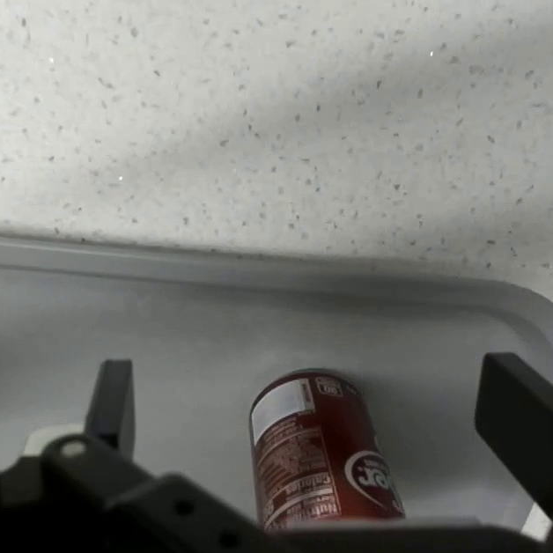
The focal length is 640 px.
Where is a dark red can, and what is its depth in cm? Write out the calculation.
Position in the image: (320, 457)
Endpoints: (251, 452), (376, 442)
Size in the image = √((376 − 251)² + (452 − 442)²) = 125 px
True size ≈ 5.3 cm
Depth = focal length × true size / size in the image = 640 × 5.3 / 125 = 27.1 cm
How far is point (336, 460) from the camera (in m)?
0.25
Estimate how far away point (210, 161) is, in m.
0.26
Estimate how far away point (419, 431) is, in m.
0.32
